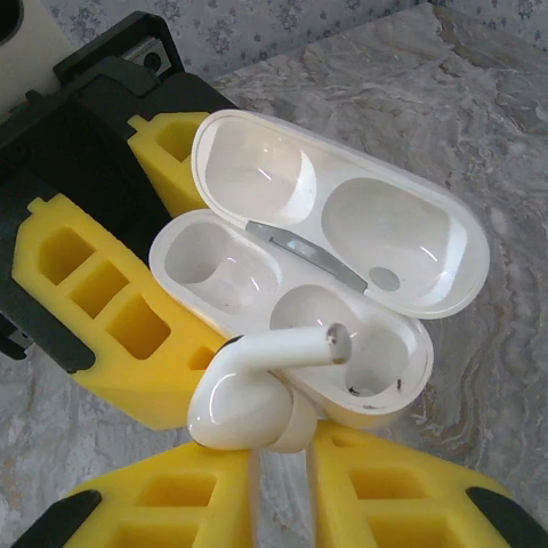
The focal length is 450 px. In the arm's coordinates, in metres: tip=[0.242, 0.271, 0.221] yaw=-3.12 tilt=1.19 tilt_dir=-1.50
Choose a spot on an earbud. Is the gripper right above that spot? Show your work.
Earbud: pixel (256, 394)
Going straight down, the gripper lands at: (284, 442)
Error right in the image ~ -0.001 m
Error up in the image ~ -0.004 m
Image right, in the arm's axes = (cos(yaw), sin(yaw)) = (cos(-3.12), sin(-3.12)) = (-1.000, -0.022)
Image up, in the arm's axes = (-sin(yaw), cos(yaw)) = (0.022, -1.000)
Move = error right * image right + error up * image up = -0.001 * (-1.000, -0.022) + (-0.004) * (0.022, -1.000) = (0.001, 0.004) m
New position = tip + move = (0.242, 0.271) + (0.001, 0.004) = (0.243, 0.275) m
Distance to move = sqrt(0.001**2 + 0.004**2) = 0.004 m
Lined up (within 0.02 m)? 0.004 < 0.02, so yes
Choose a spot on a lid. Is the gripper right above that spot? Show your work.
Lid: pixel (370, 218)
Going straight down, the gripper lands at: (284, 442)
Error right in the image ~ 0.020 m
Error up in the image ~ 0.027 m
Image right, in the arm's axes = (cos(yaw), sin(yaw)) = (cos(-3.12), sin(-3.12)) = (-1.000, -0.022)
Image up, in the arm's axes = (-sin(yaw), cos(yaw)) = (0.022, -1.000)
Move = error right * image right + error up * image up = 0.020 * (-1.000, -0.022) + 0.027 * (0.022, -1.000) = (-0.019, -0.027) m
New position = tip + move = (0.242, 0.271) + (-0.019, -0.027) = (0.223, 0.244) m
Distance to move = sqrt((-0.019)**2 + (-0.027)**2) = 0.033 m
Lined up (within 0.02 m)? 0.033 >= 0.02, so no
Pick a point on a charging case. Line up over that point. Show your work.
Charging case: pixel (242, 280)
Going straight down, the gripper lands at: (284, 442)
Error right in the image ~ -0.005 m
Error up in the image ~ 0.018 m
Image right, in the arm's axes = (cos(yaw), sin(yaw)) = (cos(-3.12), sin(-3.12)) = (-1.000, -0.022)
Image up, in the arm's axes = (-sin(yaw), cos(yaw)) = (0.022, -1.000)
Move = error right * image right + error up * image up = -0.005 * (-1.000, -0.022) + 0.018 * (0.022, -1.000) = (0.005, -0.018) m
New position = tip + move = (0.242, 0.271) + (0.005, -0.018) = (0.247, 0.253) m
Distance to move = sqrt(0.005**2 + (-0.018)**2) = 0.019 m
Already lined up (within 0.02 m)? 0.019 < 0.02, so yes
